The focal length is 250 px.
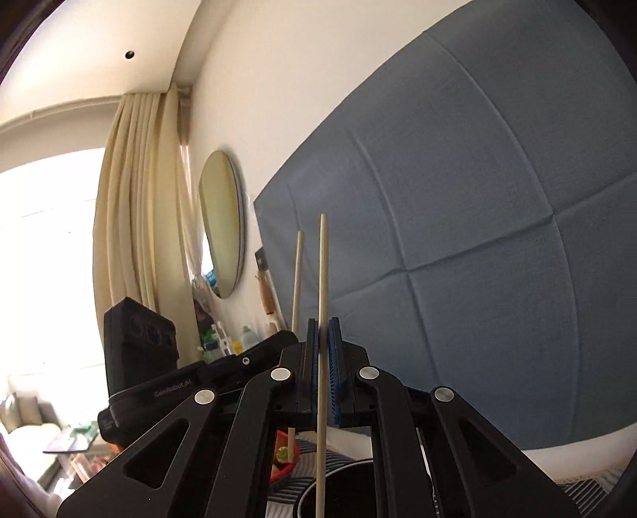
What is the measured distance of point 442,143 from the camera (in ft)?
0.800

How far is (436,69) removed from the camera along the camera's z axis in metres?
0.214

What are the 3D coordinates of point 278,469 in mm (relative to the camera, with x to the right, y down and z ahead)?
(-63, 333, 292)

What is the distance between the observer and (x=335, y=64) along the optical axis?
13.47 inches

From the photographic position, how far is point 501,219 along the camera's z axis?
8.10 inches

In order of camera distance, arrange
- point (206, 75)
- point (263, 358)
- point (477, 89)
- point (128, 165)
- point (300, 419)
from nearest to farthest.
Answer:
1. point (300, 419)
2. point (263, 358)
3. point (477, 89)
4. point (128, 165)
5. point (206, 75)

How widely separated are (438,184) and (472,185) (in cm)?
4.5

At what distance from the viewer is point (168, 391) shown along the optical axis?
0.339ft

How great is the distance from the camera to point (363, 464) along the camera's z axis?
162mm

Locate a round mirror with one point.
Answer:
[221,223]

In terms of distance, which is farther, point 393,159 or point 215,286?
point 215,286

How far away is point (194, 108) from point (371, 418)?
177.2cm

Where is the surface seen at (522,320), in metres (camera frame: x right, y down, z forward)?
(0.224, 0.060, 0.194)

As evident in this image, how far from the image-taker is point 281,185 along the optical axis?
0.524 metres

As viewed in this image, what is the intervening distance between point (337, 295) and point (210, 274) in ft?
2.842

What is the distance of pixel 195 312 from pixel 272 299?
2.183ft

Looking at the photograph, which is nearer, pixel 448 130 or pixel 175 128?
pixel 448 130

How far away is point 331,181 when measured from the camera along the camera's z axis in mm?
403
